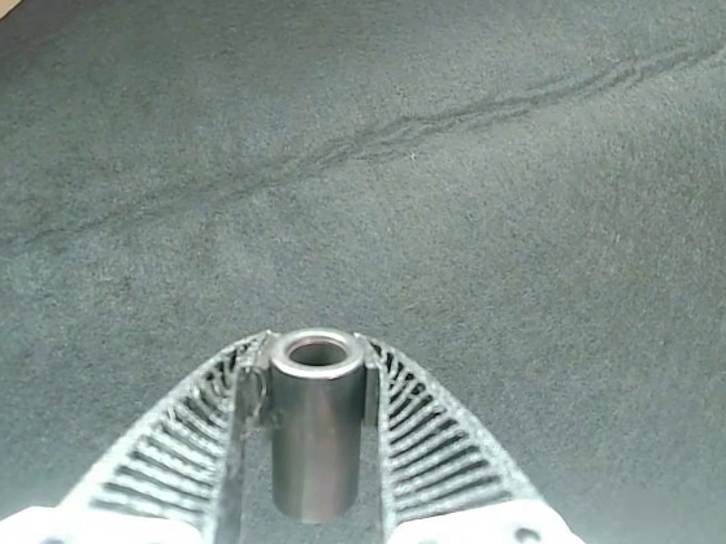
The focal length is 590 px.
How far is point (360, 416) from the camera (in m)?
0.124
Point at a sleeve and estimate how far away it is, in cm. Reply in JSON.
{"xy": [316, 434], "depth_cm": 12.0}
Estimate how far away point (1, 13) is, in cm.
27.9
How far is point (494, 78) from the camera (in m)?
0.304
